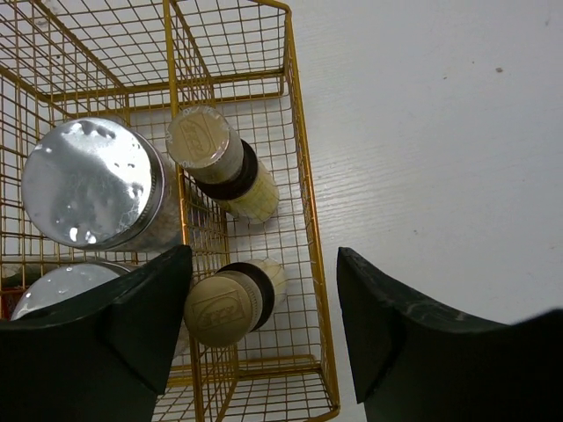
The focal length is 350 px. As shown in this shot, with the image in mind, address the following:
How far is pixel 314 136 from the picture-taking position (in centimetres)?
33.8

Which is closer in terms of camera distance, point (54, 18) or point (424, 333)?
point (424, 333)

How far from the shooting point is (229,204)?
205 mm

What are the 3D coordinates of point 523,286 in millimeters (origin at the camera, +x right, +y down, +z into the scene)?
(231, 67, 317)

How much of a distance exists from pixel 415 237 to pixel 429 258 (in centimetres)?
2.3

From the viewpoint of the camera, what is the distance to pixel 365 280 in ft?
0.333

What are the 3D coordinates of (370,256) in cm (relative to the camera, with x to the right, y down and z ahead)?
(9.0, 3.9, 32.3)

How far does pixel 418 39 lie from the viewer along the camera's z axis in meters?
0.350

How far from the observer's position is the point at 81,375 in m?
0.067

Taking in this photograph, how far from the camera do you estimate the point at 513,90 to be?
1.123 feet

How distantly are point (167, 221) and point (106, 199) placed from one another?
0.123ft

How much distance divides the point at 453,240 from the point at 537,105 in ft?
0.536

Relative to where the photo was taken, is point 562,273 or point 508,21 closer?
point 562,273

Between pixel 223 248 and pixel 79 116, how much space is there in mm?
196

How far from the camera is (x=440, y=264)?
1.053 feet

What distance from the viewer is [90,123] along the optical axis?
0.495ft

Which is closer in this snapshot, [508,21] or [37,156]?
[37,156]
